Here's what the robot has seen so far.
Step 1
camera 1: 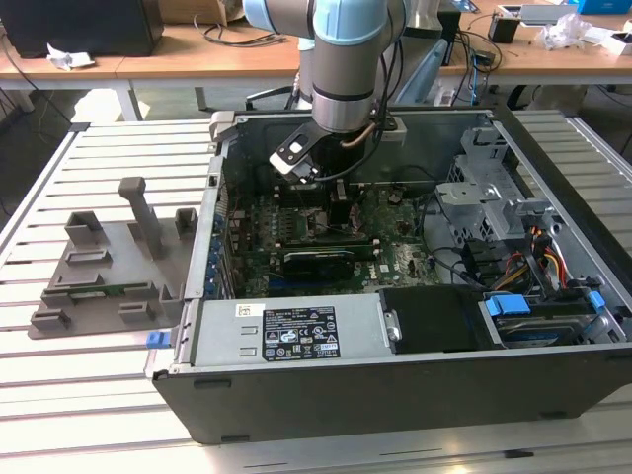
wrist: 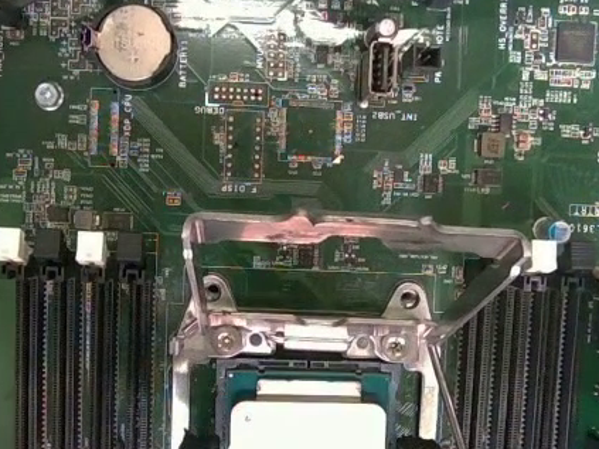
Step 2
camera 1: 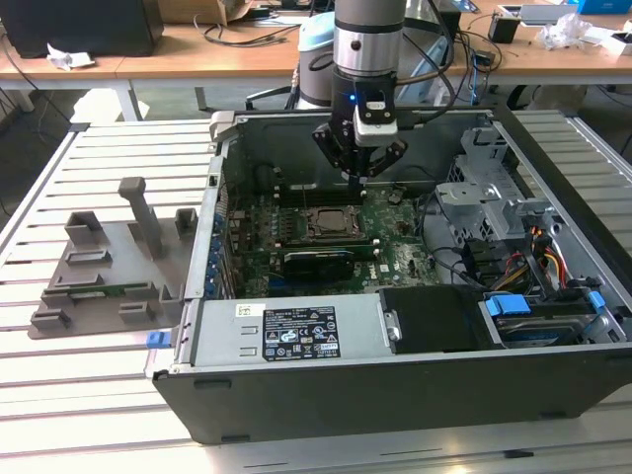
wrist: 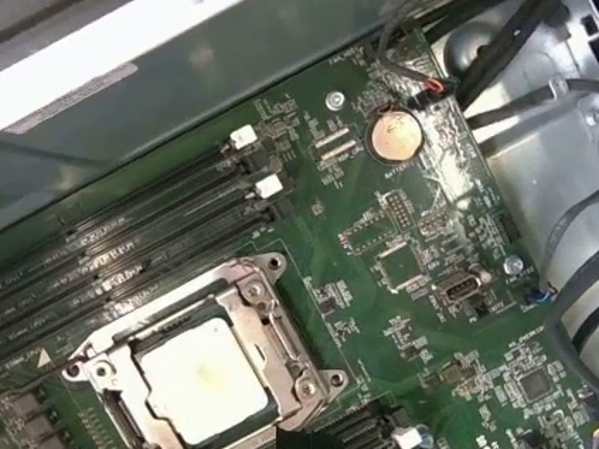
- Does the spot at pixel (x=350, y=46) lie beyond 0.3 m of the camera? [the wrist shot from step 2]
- no
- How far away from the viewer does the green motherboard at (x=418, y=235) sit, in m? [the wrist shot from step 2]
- approximately 0.237 m
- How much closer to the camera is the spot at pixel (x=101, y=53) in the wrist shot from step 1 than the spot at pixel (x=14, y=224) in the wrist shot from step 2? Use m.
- 0.073 m
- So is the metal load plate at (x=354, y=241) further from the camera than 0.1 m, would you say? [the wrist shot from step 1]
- yes
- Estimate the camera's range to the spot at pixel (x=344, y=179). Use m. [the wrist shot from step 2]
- approximately 0.232 m
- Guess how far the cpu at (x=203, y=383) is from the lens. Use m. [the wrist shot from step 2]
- approximately 0.224 m
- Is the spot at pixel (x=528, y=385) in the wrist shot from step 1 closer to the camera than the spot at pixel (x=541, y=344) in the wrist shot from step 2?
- yes
